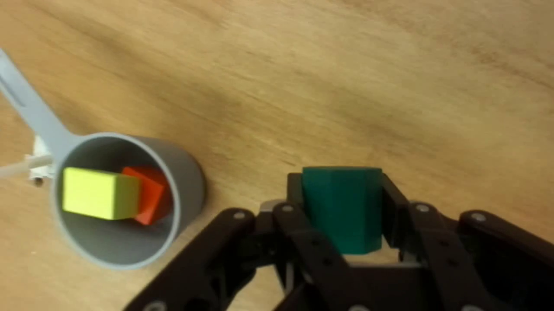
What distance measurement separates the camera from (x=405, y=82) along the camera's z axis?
0.702ft

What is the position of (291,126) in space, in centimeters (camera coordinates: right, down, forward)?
(1.0, -2.2, 23.0)

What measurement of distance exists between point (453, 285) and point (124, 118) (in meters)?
0.25

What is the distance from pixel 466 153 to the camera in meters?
0.21

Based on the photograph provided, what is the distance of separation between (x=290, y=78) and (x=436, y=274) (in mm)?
171

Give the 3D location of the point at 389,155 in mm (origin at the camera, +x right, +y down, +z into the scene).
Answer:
(77, -1, 221)

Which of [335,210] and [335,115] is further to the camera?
[335,115]

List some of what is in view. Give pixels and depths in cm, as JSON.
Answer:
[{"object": "dark green many-sided block", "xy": [350, 216], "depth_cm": 14.1}, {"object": "gray measuring cup", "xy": [186, 183], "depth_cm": 20.7}, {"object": "red-orange block", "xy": [149, 190], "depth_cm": 22.3}, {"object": "yellow-green block", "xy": [88, 193], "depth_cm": 19.7}]

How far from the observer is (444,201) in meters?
0.22

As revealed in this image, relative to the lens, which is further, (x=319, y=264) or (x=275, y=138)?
(x=275, y=138)

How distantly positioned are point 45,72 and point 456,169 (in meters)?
0.32

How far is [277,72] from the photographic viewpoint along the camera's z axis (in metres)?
0.23

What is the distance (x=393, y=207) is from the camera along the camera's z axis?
0.14 metres

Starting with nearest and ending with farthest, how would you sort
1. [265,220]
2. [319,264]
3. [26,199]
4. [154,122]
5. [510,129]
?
[319,264] → [265,220] → [510,129] → [154,122] → [26,199]

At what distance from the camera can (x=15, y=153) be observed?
27.3cm

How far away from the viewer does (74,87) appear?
25.6 cm

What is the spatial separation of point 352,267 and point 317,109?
147 mm

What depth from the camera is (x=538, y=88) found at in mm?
201
